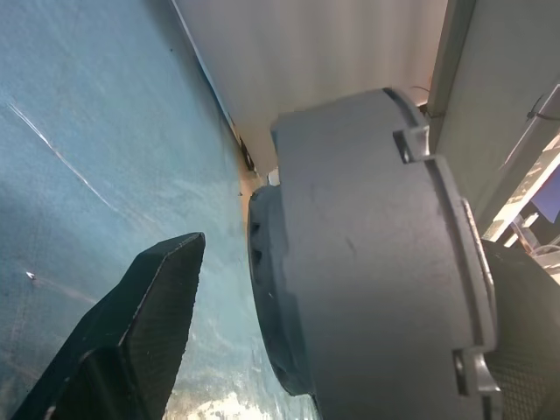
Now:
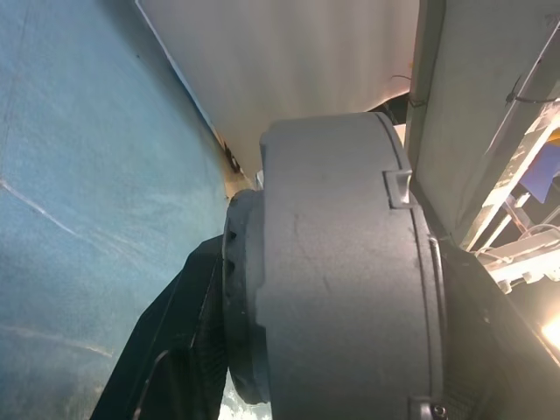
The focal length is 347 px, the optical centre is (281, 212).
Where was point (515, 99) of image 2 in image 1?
[536, 115]
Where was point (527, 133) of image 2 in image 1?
[545, 150]
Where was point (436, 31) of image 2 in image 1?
[459, 44]
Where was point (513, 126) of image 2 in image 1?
[531, 142]
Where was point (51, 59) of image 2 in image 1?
[97, 41]
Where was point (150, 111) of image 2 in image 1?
[178, 101]
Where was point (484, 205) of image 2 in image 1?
[495, 219]
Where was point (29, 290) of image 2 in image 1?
[73, 252]
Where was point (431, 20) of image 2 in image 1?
[456, 34]
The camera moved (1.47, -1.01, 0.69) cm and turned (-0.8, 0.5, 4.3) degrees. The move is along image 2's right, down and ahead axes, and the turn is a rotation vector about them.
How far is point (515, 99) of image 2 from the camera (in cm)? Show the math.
In image 1: (536, 115)
Lens distortion: small
Corrected for the turn = (536, 115) rotated by (0.8, -0.5, -4.3) degrees = (524, 92)
Disparity in x = 524 - 515 = 9 px, too small to triangulate
Estimated depth ~ 36.7 cm
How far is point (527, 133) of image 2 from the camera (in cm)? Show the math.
In image 1: (545, 150)
Lens distortion: small
Corrected for the turn = (545, 150) rotated by (0.8, -0.5, -4.3) degrees = (535, 126)
Disparity in x = 535 - 527 = 8 px, too small to triangulate
Estimated depth ~ 37.8 cm
